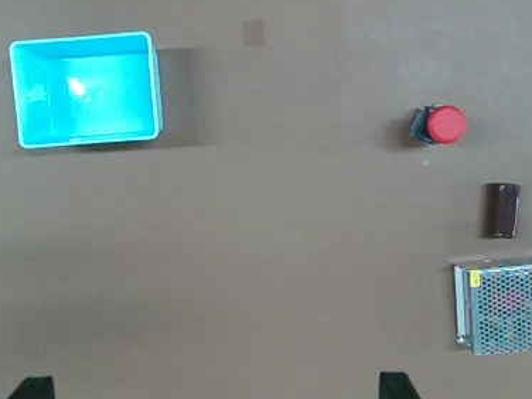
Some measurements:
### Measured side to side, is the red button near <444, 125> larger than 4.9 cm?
No.

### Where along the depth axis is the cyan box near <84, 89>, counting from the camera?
Roughly 61.9 cm.

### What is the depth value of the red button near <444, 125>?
Roughly 54.7 cm.

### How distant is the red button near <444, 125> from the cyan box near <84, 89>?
Roughly 39.2 cm.

